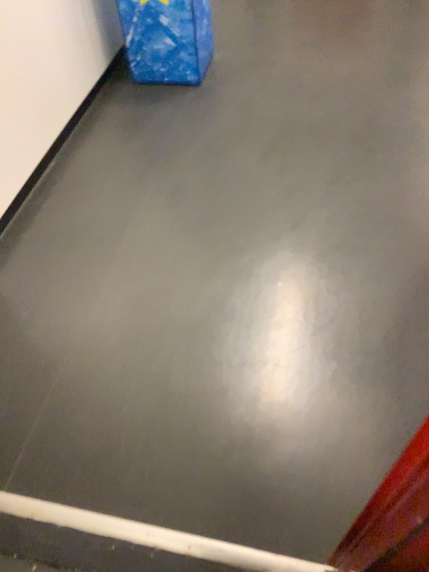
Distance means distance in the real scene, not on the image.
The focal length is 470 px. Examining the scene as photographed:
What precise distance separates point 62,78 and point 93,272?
0.94 m

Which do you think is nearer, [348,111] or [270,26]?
[348,111]

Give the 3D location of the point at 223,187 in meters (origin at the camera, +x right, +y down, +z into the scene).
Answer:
(0.04, -0.37, 1.89)

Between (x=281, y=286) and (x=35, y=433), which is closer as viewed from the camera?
(x=35, y=433)

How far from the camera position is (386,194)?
1.80 meters

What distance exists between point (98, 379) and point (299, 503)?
2.10 ft

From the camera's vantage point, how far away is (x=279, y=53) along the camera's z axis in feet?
8.45

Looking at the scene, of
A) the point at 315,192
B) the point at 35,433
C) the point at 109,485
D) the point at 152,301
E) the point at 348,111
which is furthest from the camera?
the point at 348,111

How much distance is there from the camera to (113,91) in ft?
7.99

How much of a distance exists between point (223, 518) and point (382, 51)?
2.45 m

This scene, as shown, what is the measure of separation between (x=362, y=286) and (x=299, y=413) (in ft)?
1.63

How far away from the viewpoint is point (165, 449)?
1.22m

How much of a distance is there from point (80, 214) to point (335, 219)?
3.21 feet

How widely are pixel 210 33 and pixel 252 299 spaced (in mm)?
1741

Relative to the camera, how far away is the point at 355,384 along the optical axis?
1.31 m

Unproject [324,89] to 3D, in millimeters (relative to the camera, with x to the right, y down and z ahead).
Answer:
(547, -944, 2320)

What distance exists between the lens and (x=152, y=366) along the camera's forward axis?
1379 millimetres

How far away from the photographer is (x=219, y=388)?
52.0 inches

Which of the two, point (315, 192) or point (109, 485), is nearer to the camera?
point (109, 485)

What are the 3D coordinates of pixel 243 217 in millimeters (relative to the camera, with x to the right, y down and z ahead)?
(113, -239, 1770)

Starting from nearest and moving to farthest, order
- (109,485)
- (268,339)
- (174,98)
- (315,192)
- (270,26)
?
(109,485) → (268,339) → (315,192) → (174,98) → (270,26)

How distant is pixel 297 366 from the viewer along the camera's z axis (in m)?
1.35

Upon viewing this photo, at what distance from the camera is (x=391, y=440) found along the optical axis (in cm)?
120
